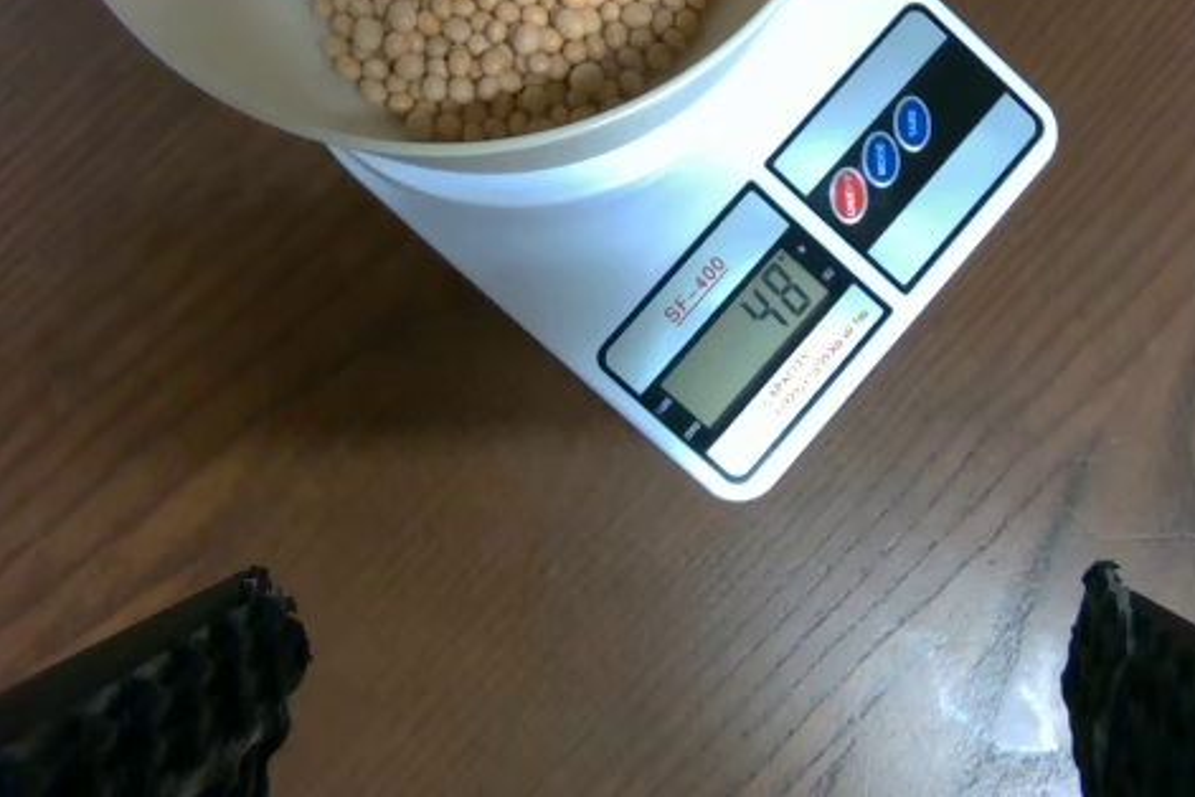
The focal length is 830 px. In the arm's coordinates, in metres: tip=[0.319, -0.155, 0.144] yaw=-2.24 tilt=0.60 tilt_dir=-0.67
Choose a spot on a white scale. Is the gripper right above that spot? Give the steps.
White scale: at (721, 288)
Spot straight below the gripper: (689, 525)
Error right in the image ≈ 0.008 m
Error up in the image ≈ 0.069 m
Image right, in the arm's axes = (cos(yaw), sin(yaw)) = (cos(-2.24), sin(-2.24)) = (-0.620, -0.784)
Image up, in the arm's axes = (-sin(yaw), cos(yaw)) = (0.784, -0.620)
Move = error right × image right + error up × image up = 0.008 × (-0.620, -0.784) + 0.069 × (0.784, -0.620) = (0.049, -0.049) m
Target = tip + move = (0.319, -0.155) + (0.049, -0.049) = (0.368, -0.204) m
Length of the move = √(0.049² + (-0.049)²) = 0.069 m
Lined up (within 0.02 m)? 0.069 ≥ 0.02, so no
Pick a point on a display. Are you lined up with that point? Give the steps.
Display: at (777, 303)
Spot straight below the gripper: (689, 525)
Error right in the image ≈ 0.025 m
Error up in the image ≈ 0.064 m
Image right, in the arm's axes = (cos(yaw), sin(yaw)) = (cos(-2.24), sin(-2.24)) = (-0.620, -0.784)
Image up, in the arm's axes = (-sin(yaw), cos(yaw)) = (0.784, -0.620)
Move = error right × image right + error up × image up = 0.025 × (-0.620, -0.784) + 0.064 × (0.784, -0.620) = (0.035, -0.059) m
Target = tip + move = (0.319, -0.155) + (0.035, -0.059) = (0.354, -0.214) m
Length of the move = √(0.035² + (-0.059)²) = 0.069 m
Lined up (within 0.02 m)? 0.069 ≥ 0.02, so no
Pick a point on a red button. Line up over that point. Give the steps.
Red button: at (846, 184)
Spot straight below the gripper: (689, 525)
Error right in the image ≈ 0.044 m
Error up in the image ≈ 0.100 m
Image right, in the arm's axes = (cos(yaw), sin(yaw)) = (cos(-2.24), sin(-2.24)) = (-0.620, -0.784)
Image up, in the arm's axes = (-sin(yaw), cos(yaw)) = (0.784, -0.620)
Move = error right × image right + error up × image up = 0.044 × (-0.620, -0.784) + 0.100 × (0.784, -0.620) = (0.051, -0.096) m
Target = tip + move = (0.319, -0.155) + (0.051, -0.096) = (0.370, -0.251) m
Length of the move = √(0.051² + (-0.096)²) = 0.109 m
Lined up before the move (within 0.02 m)? 0.109 ≥ 0.02, so no
